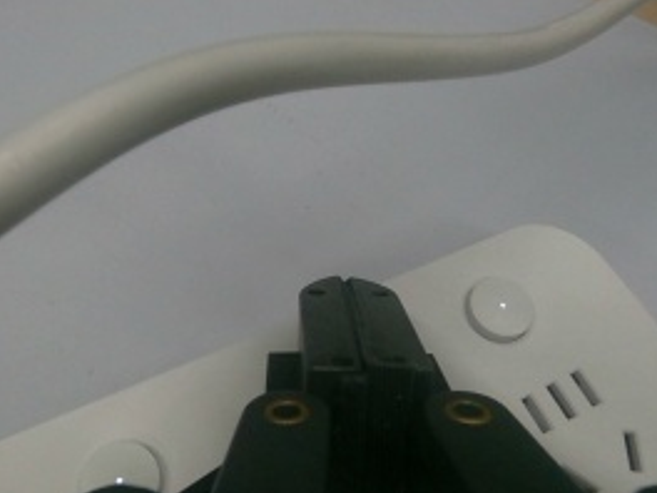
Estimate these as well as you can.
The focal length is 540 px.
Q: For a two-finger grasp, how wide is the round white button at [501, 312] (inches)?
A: 0.6 in
